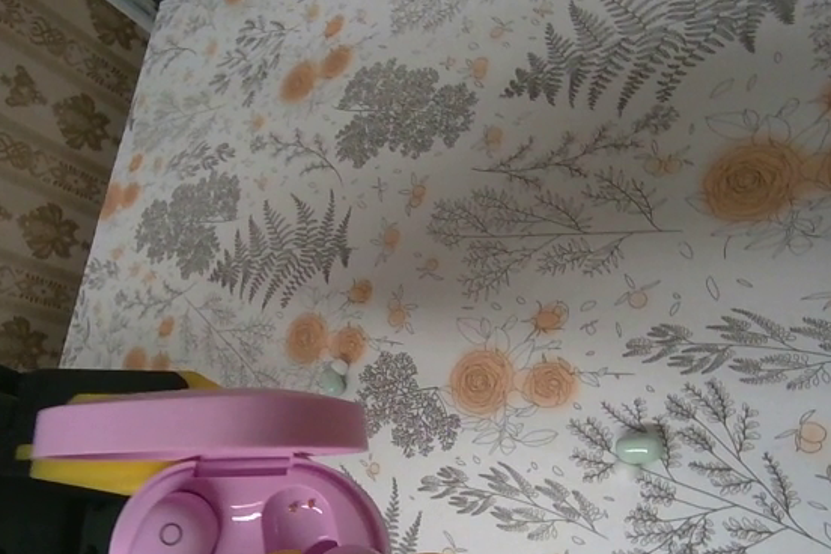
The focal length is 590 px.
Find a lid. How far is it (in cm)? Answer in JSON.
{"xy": [199, 428], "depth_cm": 8.5}
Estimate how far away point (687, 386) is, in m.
0.292
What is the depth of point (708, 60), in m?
0.319
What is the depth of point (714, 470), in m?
0.278
